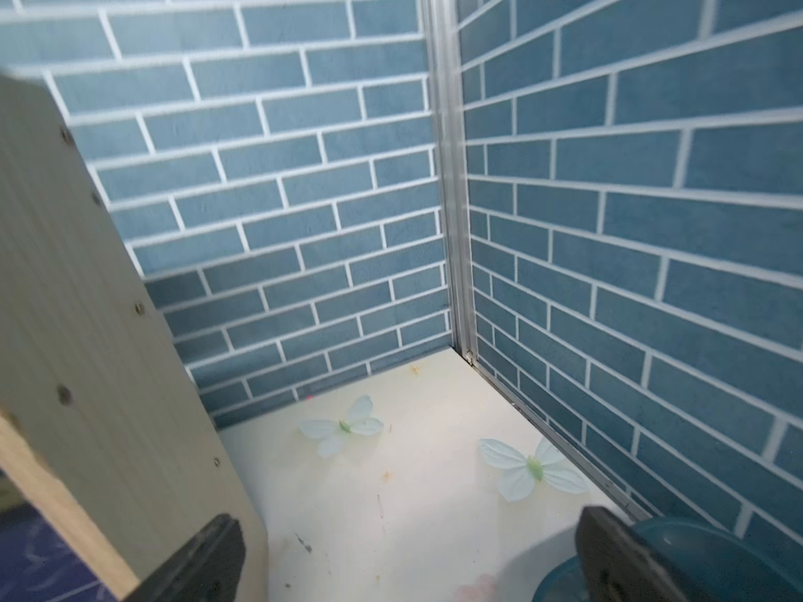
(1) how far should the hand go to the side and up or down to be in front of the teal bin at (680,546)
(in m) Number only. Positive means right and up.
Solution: +0.204, -0.162
